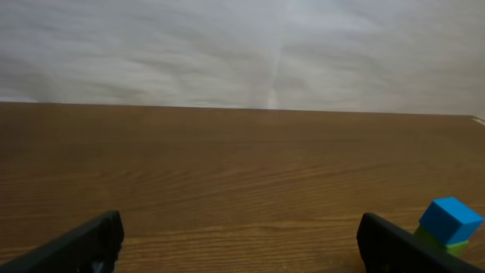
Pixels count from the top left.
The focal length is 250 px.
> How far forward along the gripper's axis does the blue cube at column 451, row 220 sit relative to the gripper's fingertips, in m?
about 0.085 meters
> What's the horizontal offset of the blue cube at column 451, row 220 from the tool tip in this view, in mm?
right by 166 millimeters
